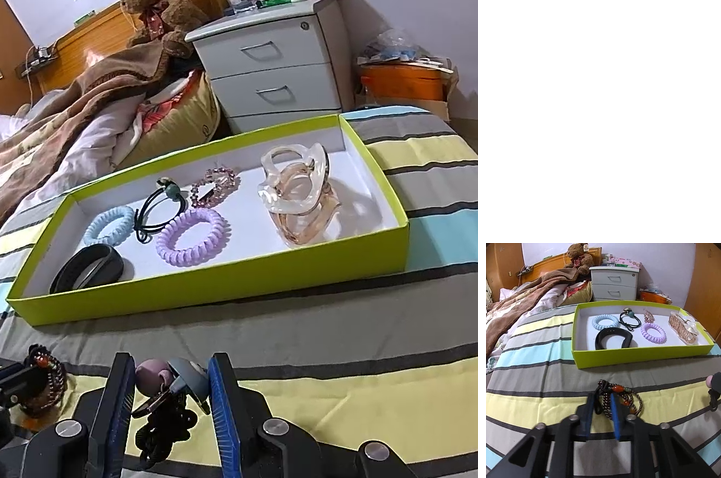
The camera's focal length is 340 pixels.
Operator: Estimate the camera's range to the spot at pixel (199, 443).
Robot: ~13.4 cm
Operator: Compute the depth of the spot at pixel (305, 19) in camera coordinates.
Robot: ~72.3 cm
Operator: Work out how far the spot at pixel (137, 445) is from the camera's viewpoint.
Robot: ~10.1 cm
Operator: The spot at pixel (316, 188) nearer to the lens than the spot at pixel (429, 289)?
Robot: no
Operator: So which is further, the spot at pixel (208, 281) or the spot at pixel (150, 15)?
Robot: the spot at pixel (150, 15)
